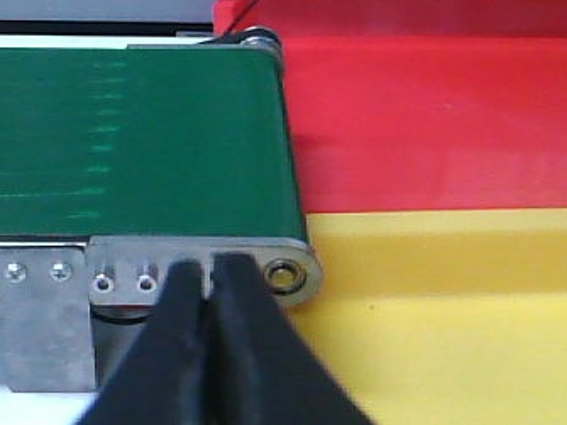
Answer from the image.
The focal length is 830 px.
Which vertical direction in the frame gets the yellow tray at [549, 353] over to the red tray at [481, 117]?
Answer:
up
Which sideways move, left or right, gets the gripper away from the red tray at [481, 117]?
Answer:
left
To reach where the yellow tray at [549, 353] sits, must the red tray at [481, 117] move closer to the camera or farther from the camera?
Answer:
closer
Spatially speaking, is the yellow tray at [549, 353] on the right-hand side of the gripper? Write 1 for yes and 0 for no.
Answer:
1
